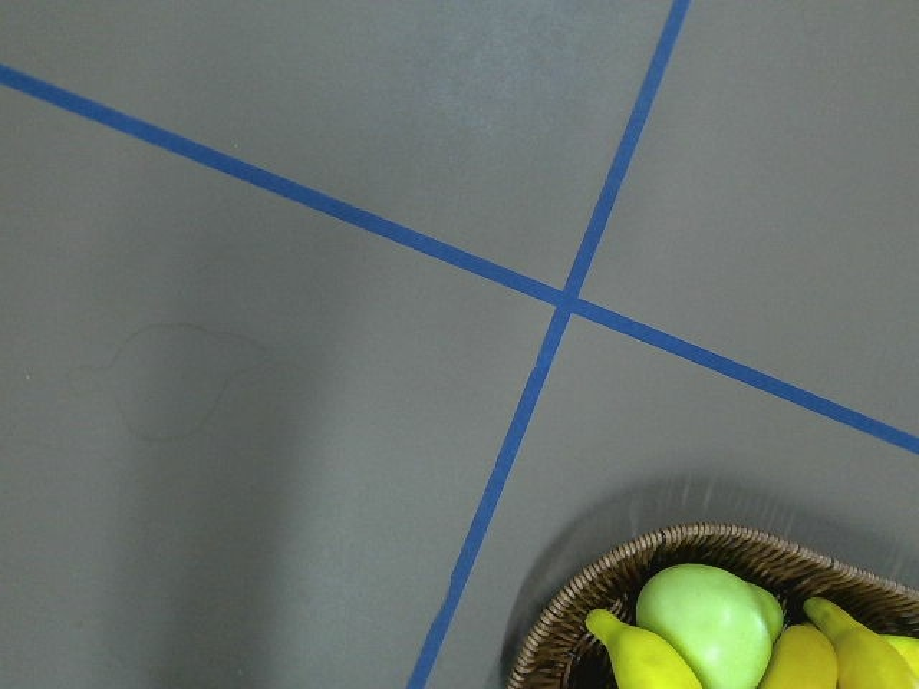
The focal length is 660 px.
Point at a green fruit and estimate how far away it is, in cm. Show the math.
Location: (704, 609)
Edges: (686, 659), (736, 576)
Apparent span = sqrt((736 - 686)^2 + (659 - 576)^2) = 97 px
True span: about 4.8 cm
Distance from the camera = focal length * true span / apparent span = 660 * 4.8 / 97 = 32.7 cm
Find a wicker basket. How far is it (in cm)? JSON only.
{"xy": [560, 656], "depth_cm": 36.2}
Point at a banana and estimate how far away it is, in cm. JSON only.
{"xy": [646, 661], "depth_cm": 31.4}
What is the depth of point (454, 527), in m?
0.377
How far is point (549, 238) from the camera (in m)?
0.371
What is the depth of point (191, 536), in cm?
36.3
